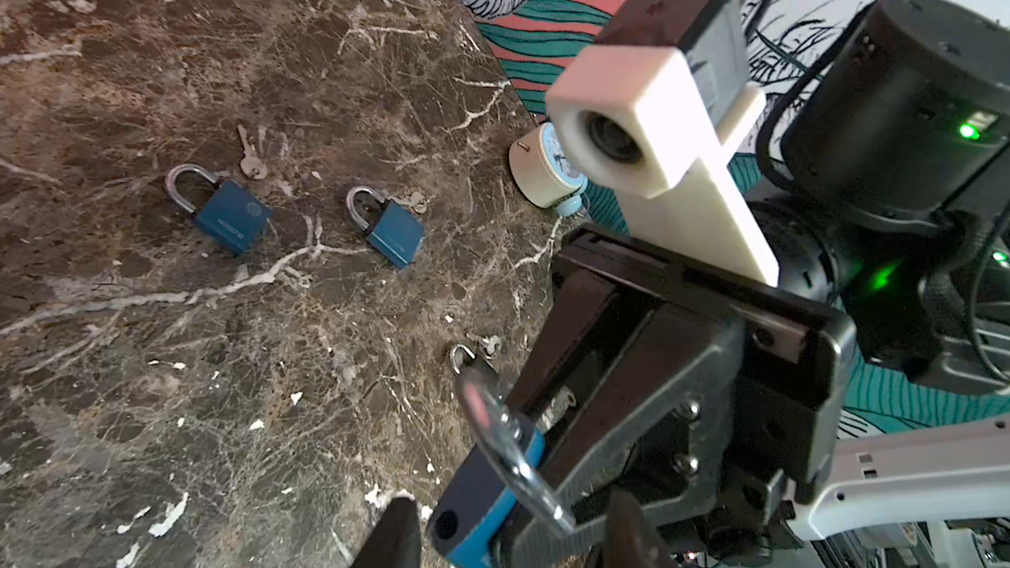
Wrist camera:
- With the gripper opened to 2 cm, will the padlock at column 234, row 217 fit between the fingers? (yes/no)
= no
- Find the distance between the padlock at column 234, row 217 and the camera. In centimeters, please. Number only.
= 34.1
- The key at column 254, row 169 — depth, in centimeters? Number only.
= 38.1
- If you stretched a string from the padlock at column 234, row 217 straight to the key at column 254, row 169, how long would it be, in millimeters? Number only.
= 52
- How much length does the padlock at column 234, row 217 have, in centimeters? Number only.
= 6.9
